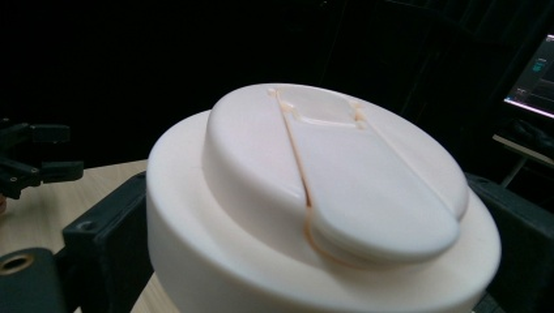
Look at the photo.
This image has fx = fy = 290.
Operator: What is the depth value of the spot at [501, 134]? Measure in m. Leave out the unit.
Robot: 1.252
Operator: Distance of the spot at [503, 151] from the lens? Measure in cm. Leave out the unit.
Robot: 156.6
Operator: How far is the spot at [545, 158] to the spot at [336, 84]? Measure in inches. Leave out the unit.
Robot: 39.7
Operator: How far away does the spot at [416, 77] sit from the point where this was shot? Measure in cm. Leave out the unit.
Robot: 151.4
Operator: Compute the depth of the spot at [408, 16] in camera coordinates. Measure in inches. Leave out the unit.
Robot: 54.2
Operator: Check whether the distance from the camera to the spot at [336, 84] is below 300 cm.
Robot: Yes.
